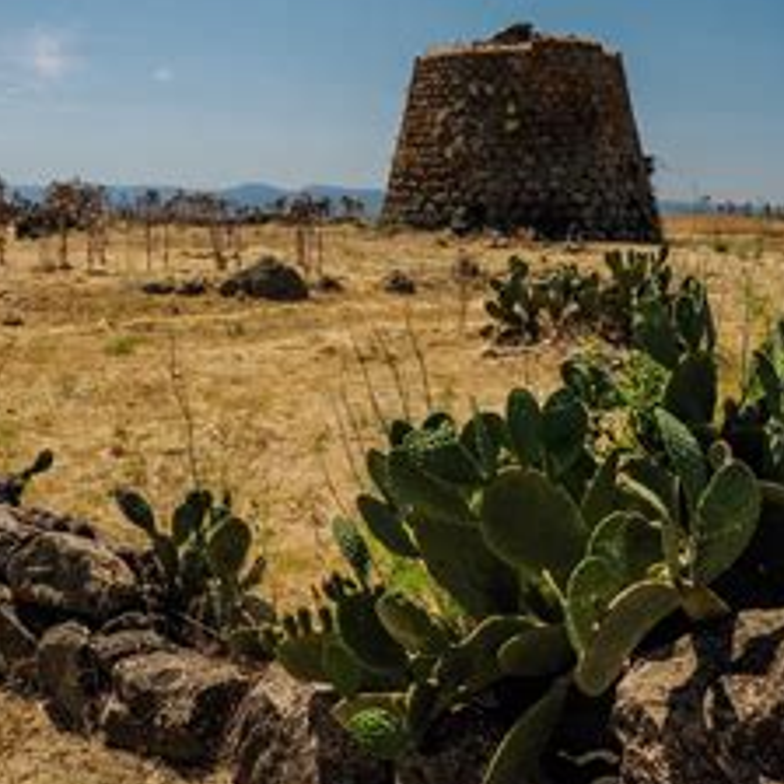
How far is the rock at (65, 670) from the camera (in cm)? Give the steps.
Endpoints: (64, 622), (68, 729)
Physical span ≈ 34.2 cm
Apparent span = √((68 − 64)² + (729 − 622)²) = 107 px
Focal length ≈ 1130 px
Distance from the camera = focal length × physical span / apparent span = 1130 × 34.2 / 107 = 361.2 cm
